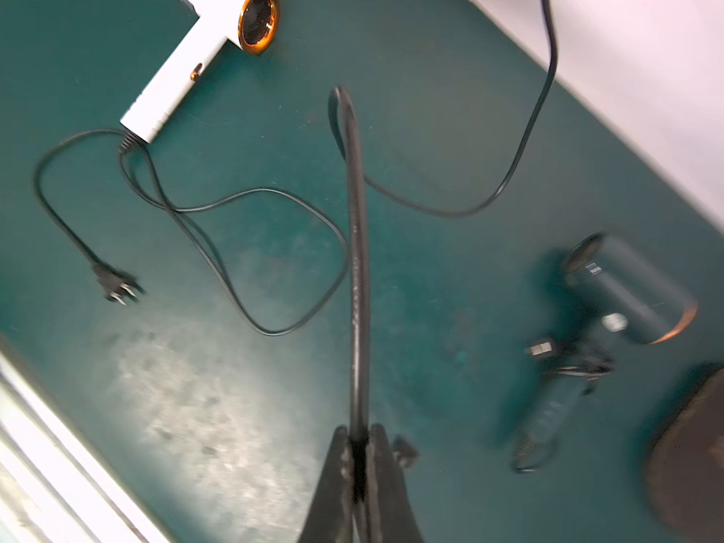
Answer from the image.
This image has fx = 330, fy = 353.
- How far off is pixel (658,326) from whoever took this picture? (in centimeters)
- It's about 38.2 cm away.
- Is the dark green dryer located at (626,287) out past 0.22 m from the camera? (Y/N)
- Y
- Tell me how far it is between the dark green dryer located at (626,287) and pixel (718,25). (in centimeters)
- Roughly 28.0 cm.
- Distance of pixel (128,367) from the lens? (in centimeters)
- Its depth is about 37.1 cm.
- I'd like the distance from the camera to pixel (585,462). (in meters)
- 0.413 m, roughly.
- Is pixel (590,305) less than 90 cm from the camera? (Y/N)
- Y
